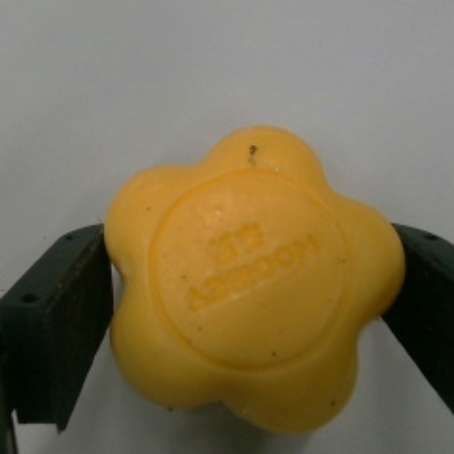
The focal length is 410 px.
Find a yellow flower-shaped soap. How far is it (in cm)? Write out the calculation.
Pixel: (256, 260)
Edges: (109, 214), (359, 330)
Apparent size = sqrt((359 - 109)^2 + (330 - 214)^2) = 276 px
Actual size ≈ 4.9 cm
Distance from the camera = focal length * actual size / apparent size = 410 * 4.9 / 276 = 7.3 cm
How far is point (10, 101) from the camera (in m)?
0.129
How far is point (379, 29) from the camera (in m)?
0.130
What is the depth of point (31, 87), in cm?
13.0
